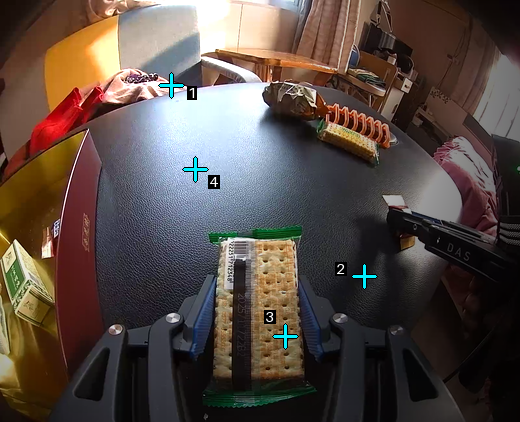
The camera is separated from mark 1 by 0.422 metres.
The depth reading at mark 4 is 0.201 metres.
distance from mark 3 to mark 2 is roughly 0.101 metres
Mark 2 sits 0.152 metres from the camera.
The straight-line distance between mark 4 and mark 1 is 0.437 metres.
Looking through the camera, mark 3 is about 0.091 metres away.
